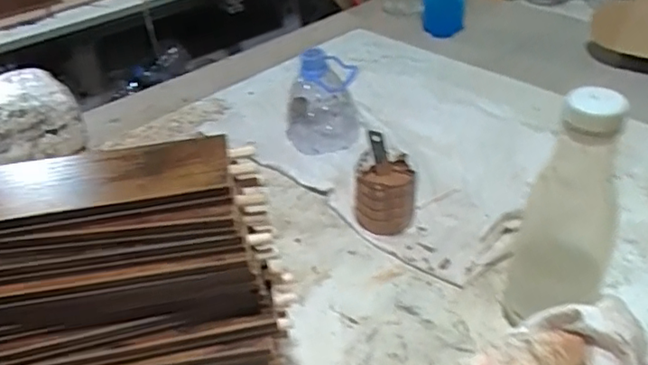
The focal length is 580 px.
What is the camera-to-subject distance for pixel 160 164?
387mm

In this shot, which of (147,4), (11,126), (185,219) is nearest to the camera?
(185,219)

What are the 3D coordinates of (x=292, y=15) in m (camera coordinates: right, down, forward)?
(-0.106, -0.566, 1.961)

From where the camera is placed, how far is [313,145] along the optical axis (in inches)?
30.46

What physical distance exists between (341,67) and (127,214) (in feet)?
1.45

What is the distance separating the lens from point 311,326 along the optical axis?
543mm

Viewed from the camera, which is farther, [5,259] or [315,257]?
[315,257]

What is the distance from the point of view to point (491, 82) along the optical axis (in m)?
0.83

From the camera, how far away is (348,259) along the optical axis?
0.61 m

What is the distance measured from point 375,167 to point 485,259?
153 mm

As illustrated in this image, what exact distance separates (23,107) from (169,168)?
1.685 feet

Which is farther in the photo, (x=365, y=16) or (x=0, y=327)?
(x=365, y=16)

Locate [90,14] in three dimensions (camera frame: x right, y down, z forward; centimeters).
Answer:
(-60.7, -43.6, 150.0)

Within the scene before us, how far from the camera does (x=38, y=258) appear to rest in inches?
14.50

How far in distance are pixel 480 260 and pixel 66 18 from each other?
1.30 meters

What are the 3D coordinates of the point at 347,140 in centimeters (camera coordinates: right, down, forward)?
(3.2, -5.6, 77.5)

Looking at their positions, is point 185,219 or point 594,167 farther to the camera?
point 594,167

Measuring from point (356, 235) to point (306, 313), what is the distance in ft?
0.38

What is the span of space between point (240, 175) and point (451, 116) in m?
0.45

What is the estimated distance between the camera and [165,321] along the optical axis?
0.41 metres

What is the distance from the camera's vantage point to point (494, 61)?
1.05 m

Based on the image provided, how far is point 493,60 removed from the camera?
105.0 centimetres

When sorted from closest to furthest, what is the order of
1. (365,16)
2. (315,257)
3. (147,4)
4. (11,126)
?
(315,257), (11,126), (365,16), (147,4)
